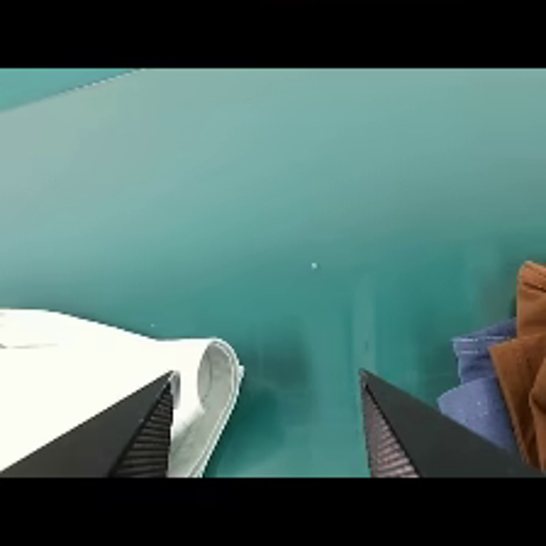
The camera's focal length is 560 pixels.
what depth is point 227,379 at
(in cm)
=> 39.6 cm
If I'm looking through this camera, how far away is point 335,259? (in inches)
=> 16.8 in
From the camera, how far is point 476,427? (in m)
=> 0.307 m
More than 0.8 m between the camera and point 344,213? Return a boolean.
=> False
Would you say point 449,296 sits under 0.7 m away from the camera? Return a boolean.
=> True
